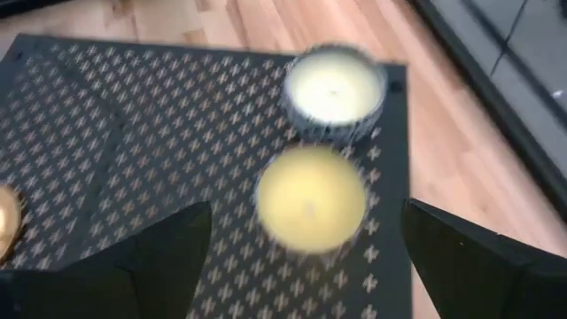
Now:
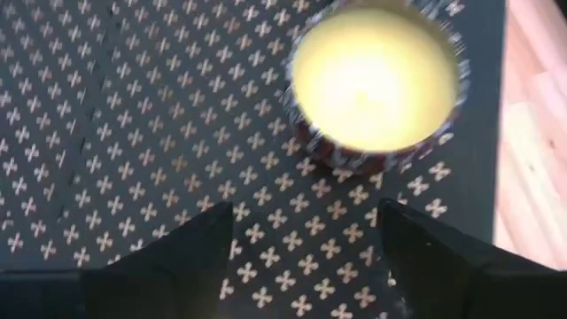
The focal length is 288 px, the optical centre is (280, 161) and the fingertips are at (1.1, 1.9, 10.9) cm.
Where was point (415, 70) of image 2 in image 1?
[340, 192]
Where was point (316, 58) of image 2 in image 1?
[273, 190]
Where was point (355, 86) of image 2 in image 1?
[301, 205]
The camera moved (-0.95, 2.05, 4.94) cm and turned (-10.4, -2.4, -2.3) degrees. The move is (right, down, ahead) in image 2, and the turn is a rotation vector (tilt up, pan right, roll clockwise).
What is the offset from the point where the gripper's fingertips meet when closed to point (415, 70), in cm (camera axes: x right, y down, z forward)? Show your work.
Match in image 1: (340, 192)
Lens distortion: small
With the camera's turn undone = (340, 192) rotated by (10.4, 2.4, 2.3) degrees = (352, 142)
Disparity in y = 142 - 70 = 72 px
Pixels from centre = 142 - 161 = -19 px
Depth = (focal length × move down - pixels from centre × move ahead) / disparity = (288 × 2.05 - (-19) × 4.94) / 72 = (590.4 - (-93.86)) / 72 = 684.26 / 72 = 9.5 cm
Right of the camera = (x - centre x) × depth / focal length = (415 - 280) × 9.5 / 288 = 4.5 cm
Down from the camera = (y - centre y) × depth / focal length = (70 - 161) × 9.5 / 288 = -3.0 cm
Offset = (right, down, depth) - fingertips = (4.5, -3.0, 9.5) - (1.1, 1.9, 10.9) = (3.4, -4.9, -1.4) cm
If I closed now, would that point be between the fingertips? no
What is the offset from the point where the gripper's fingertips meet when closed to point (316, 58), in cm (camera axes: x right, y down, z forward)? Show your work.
Match in image 1: (273, 190)
Lens distortion: small
With the camera's turn undone = (273, 190) rotated by (10.4, 2.4, 2.3) degrees = (285, 138)
Disparity in y = 138 - 58 = 80 px
Pixels from centre = 138 - 161 = -23 px
Depth = (focal length × move down - pixels from centre × move ahead) / disparity = (288 × 2.05 - (-23) × 4.94) / 80 = (590.4 - (-113.62)) / 80 = 704.02 / 80 = 8.8 cm
Right of the camera = (x - centre x) × depth / focal length = (316 - 280) × 8.8 / 288 = 1.1 cm
Down from the camera = (y - centre y) × depth / focal length = (58 - 161) × 8.8 / 288 = -3.1 cm
Offset = (right, down, depth) - fingertips = (1.1, -3.1, 8.8) - (1.1, 1.9, 10.9) = (0.0, -5.0, -2.1) cm
If I closed now, would that point be between the fingertips? no
